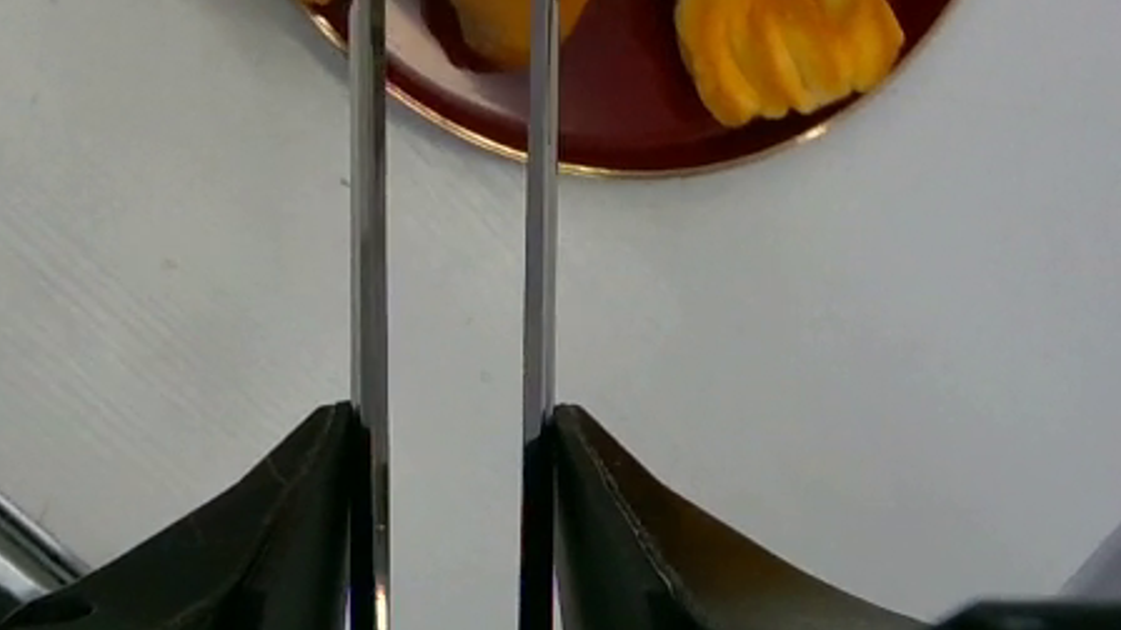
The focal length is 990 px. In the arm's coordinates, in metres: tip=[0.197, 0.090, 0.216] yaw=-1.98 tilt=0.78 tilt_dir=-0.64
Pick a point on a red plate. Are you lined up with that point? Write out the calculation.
Red plate: pixel (636, 118)
Where the gripper would land, going straight down: (331, 250)
Gap right in the image ≈ 0.114 m
Gap up in the image ≈ 0.047 m
Image right, in the arm's axes = (cos(yaw), sin(yaw)) = (cos(-1.98), sin(-1.98)) = (-0.398, -0.917)
Image up, in the arm's axes = (-sin(yaw), cos(yaw)) = (0.917, -0.398)
Move = gap right * image right + gap up * image up = 0.114 * (-0.398, -0.917) + 0.047 * (0.917, -0.398) = (-0.002, -0.123) m
Goal = tip + move = (0.197, 0.090) + (-0.002, -0.123) = (0.195, -0.033) m
Distance to move = sqrt((-0.002)^2 + (-0.123)^2) = 0.123 m
Lined up (within 0.02 m)? 0.123 >= 0.02, so no
